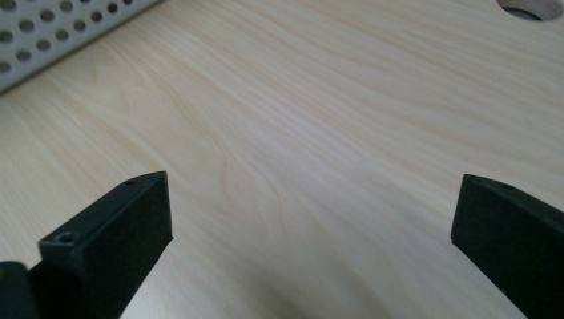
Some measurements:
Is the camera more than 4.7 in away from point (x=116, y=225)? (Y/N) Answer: N
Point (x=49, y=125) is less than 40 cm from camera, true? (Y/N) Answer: Y
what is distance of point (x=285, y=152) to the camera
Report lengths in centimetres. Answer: 17.0 cm
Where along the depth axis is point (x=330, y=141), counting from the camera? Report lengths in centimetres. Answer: 17.2 cm
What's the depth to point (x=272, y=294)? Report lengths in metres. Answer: 0.131 m
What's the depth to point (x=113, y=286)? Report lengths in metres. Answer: 0.062 m
